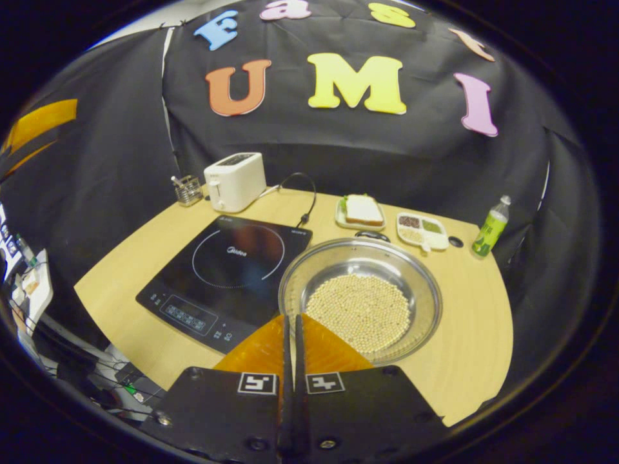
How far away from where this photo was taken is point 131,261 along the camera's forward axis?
15.87 inches

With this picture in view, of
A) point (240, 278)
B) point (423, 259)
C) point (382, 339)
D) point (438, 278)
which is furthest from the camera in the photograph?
point (423, 259)

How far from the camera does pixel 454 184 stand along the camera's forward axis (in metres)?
0.666

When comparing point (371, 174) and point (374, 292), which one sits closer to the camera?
point (374, 292)

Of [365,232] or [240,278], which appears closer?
[240,278]

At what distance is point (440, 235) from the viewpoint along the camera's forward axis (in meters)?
0.532

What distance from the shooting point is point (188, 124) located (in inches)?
26.22

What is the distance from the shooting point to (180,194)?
60.4 cm

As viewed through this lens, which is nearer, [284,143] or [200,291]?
[200,291]

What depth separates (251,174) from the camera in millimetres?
640

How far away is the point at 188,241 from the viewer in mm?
486

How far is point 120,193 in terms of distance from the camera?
662mm

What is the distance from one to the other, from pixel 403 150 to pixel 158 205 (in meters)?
1.053

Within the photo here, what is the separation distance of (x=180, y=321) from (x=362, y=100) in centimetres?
87.6

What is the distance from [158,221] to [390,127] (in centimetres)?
88.9

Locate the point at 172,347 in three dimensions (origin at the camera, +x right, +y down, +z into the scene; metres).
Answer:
(-0.236, 0.232, 0.252)

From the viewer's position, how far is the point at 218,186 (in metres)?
0.548

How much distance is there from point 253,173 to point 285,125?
0.898 ft

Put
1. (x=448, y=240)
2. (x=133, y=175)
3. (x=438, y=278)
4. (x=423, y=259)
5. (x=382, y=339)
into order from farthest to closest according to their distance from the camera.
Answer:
(x=133, y=175)
(x=448, y=240)
(x=423, y=259)
(x=438, y=278)
(x=382, y=339)

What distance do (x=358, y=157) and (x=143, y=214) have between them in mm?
987

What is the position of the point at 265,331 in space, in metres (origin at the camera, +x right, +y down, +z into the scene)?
(-0.027, 0.072, 0.116)

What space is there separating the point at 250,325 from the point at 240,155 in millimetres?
655

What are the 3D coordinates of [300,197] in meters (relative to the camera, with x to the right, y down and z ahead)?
(-0.029, -0.139, 0.726)
